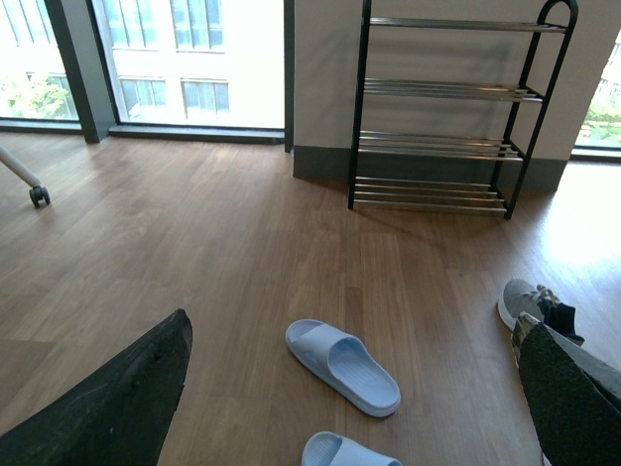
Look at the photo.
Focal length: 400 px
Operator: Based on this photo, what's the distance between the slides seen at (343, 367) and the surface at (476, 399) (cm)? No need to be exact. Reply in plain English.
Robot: roughly 23 cm
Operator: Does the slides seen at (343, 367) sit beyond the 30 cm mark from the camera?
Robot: yes
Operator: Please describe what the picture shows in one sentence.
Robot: Two dark gripper fingers extend over a wooden floor on which light-coloured slides and a grey shoe lie, with a black-framed metal rack standing near large windows in the background.
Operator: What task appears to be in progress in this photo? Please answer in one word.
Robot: Tidying
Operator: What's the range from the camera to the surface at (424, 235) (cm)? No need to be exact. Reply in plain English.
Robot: 104 cm from the camera.
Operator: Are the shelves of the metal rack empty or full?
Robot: Empty
